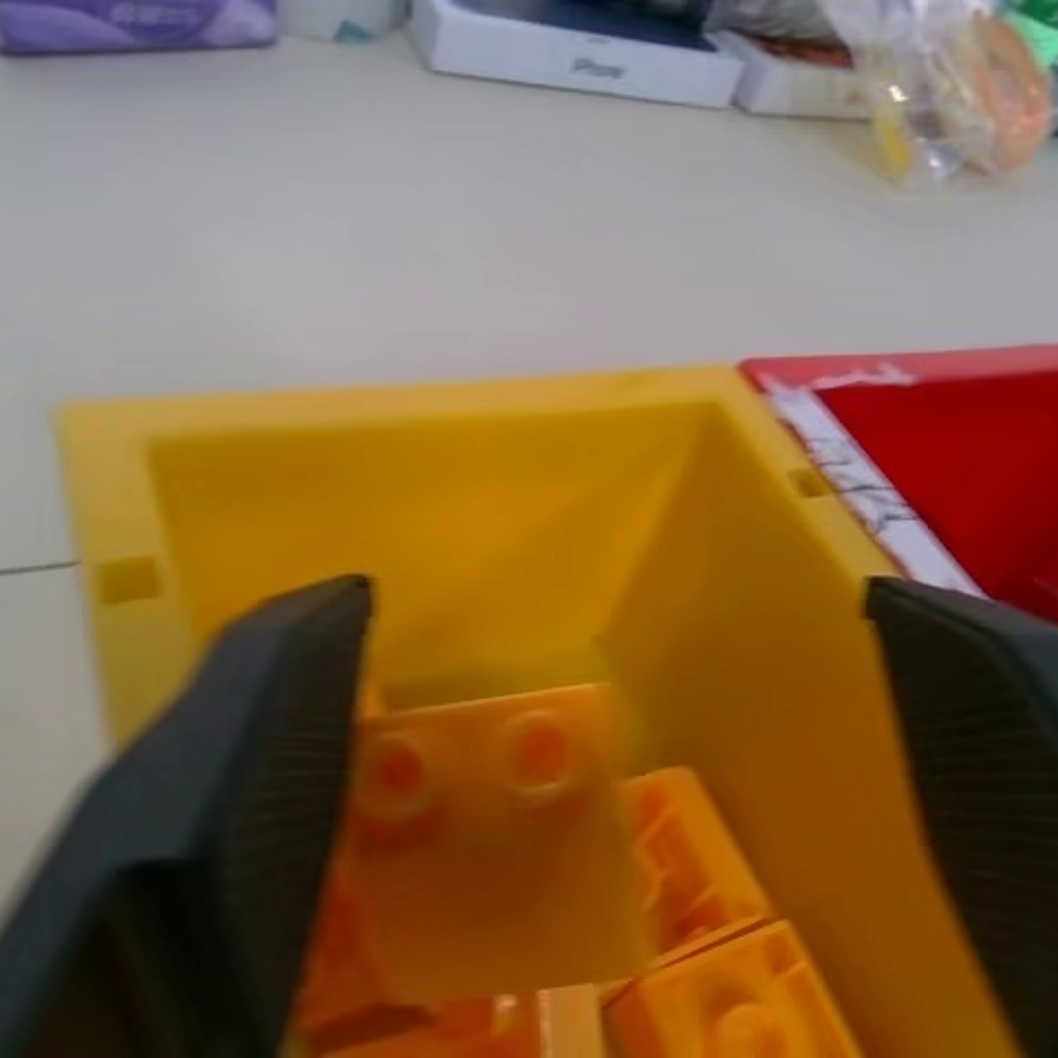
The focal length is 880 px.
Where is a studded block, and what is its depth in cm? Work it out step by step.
Location: (497, 847)
Opposite edges: (472, 703), (511, 991)
Apparent size = sqrt((511 - 472)^2 + (991 - 703)^2) = 291 px
Physical size ≈ 3.5 cm
Depth = focal length * physical size / apparent size = 880 * 3.5 / 291 = 10.6 cm
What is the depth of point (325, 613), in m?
0.089
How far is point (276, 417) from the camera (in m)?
0.135
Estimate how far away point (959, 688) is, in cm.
8.1
